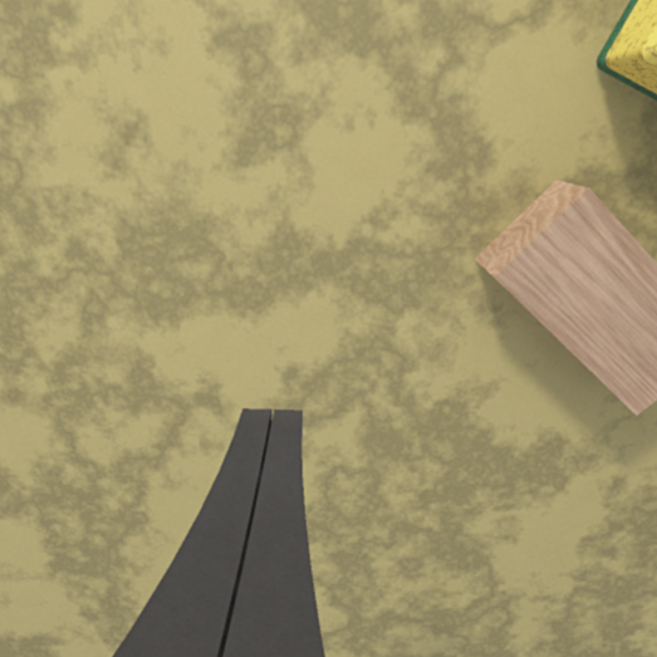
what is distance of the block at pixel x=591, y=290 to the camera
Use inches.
It's 7.6 in away.

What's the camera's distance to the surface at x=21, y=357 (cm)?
About 23.4 cm.

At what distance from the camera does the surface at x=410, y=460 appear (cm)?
25.4 cm.

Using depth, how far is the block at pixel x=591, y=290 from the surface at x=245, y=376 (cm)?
About 14.7 cm apart.

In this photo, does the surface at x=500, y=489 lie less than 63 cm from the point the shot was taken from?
Yep.

